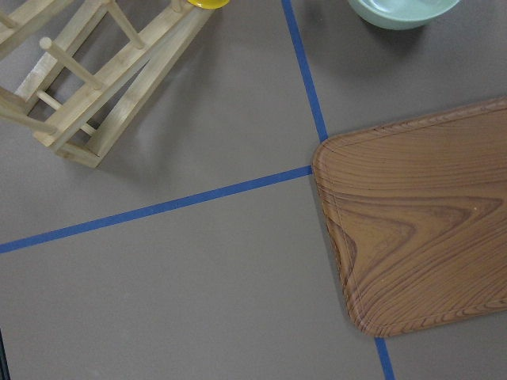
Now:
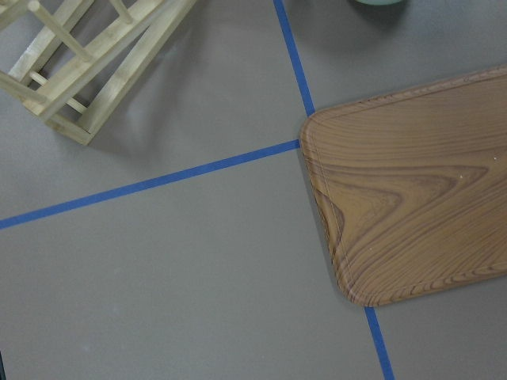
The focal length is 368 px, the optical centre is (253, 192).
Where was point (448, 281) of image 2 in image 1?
[460, 314]
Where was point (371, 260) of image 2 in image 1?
[383, 292]
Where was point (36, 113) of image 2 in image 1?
[47, 145]
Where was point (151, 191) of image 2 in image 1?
[161, 215]
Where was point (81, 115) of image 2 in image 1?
[90, 138]
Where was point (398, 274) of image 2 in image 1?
[410, 306]
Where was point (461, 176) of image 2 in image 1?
[475, 208]
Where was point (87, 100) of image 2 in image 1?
[97, 122]
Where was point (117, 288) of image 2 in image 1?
[126, 313]
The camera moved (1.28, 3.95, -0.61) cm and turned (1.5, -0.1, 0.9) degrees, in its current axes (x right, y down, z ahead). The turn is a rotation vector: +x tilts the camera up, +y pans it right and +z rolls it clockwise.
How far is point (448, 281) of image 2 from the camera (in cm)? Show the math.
Same point in image 1: (460, 314)
Lens distortion: small
With the camera's turn undone = (460, 314) rotated by (-1.5, 0.1, -0.9) degrees = (465, 322)
Disparity in y = 322 - 281 = 41 px
Pixels from centre = 322 - 192 = 130 px
Depth = (focal length × move down - pixels from centre × move ahead) / disparity = (368 × 3.95 - 130 × (-0.61)) / 41 = (1453.6 - (-79.3)) / 41 = 1532.9 / 41 = 37.4 cm
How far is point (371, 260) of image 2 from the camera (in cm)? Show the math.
Same point in image 1: (383, 292)
Lens distortion: small
With the camera's turn undone = (383, 292) rotated by (-1.5, 0.1, -0.9) degrees = (386, 300)
Disparity in y = 300 - 260 = 40 px
Pixels from centre = 300 - 192 = 108 px
Depth = (focal length × move down - pixels from centre × move ahead) / disparity = (368 × 3.95 - 108 × (-0.61)) / 40 = (1453.6 - (-65.88)) / 40 = 1519.48 / 40 = 38.0 cm
